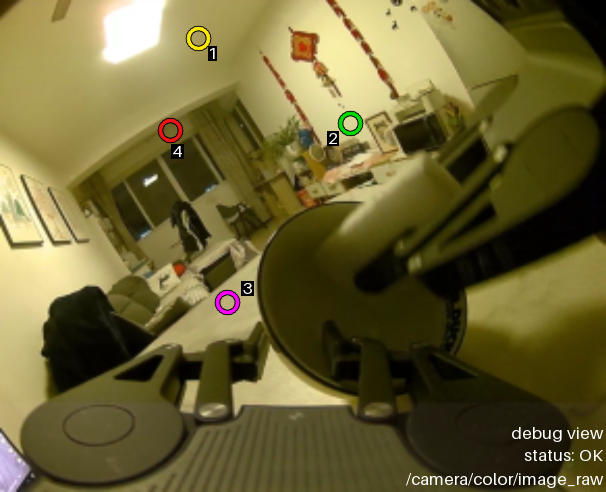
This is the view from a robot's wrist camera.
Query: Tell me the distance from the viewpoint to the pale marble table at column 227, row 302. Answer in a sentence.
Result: That's 0.45 metres.
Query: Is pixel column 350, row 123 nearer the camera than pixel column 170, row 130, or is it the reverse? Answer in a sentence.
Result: Pixel column 350, row 123 is closest.
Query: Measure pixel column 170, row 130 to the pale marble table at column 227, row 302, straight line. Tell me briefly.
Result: Around 5.77 metres, point to point.
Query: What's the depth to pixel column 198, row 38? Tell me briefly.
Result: 2.60 metres or so.
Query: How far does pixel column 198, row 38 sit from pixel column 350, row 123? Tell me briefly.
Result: Around 2.30 metres.
